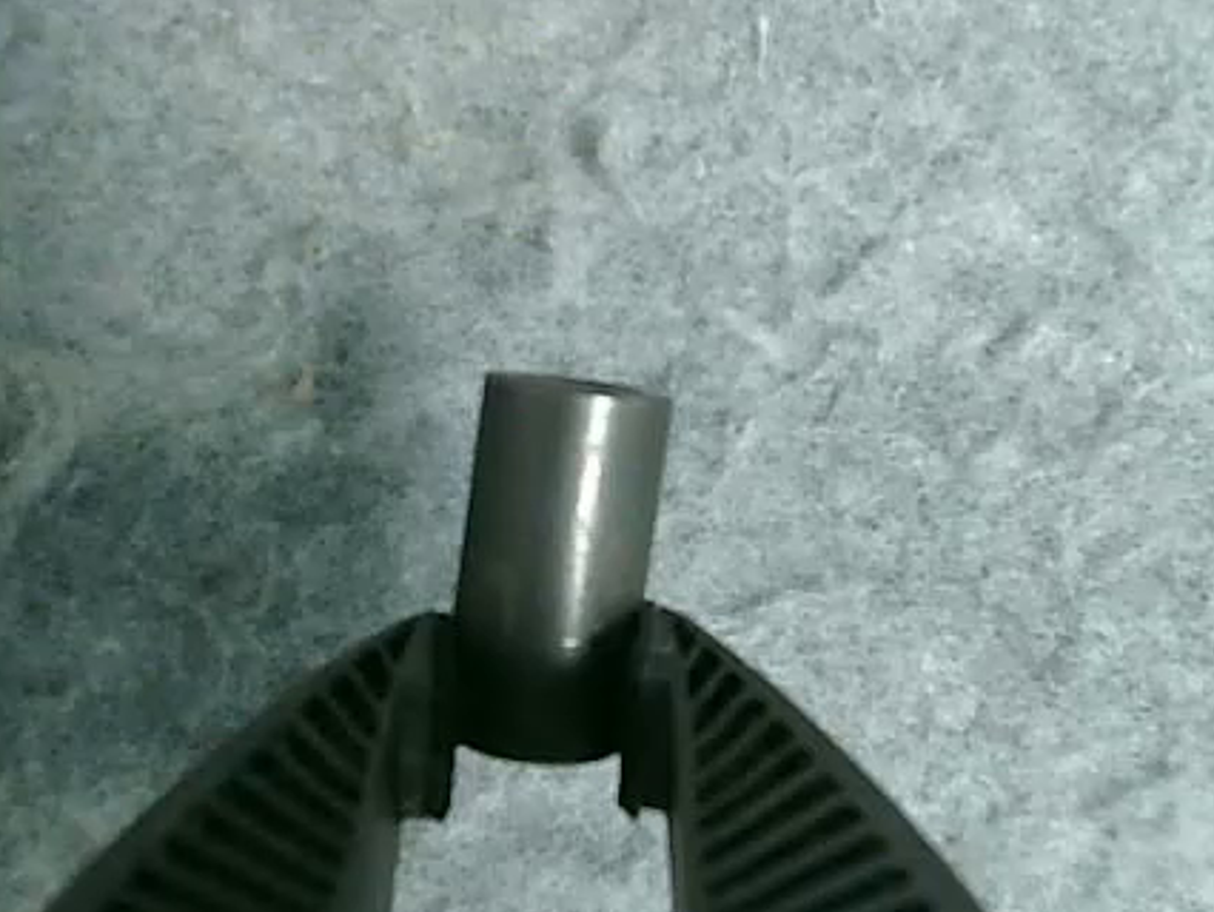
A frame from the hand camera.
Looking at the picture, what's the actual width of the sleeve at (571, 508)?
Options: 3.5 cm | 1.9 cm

1.9 cm

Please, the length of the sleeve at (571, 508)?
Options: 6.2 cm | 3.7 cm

3.7 cm

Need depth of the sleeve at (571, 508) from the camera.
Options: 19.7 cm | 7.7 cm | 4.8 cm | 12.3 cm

12.3 cm

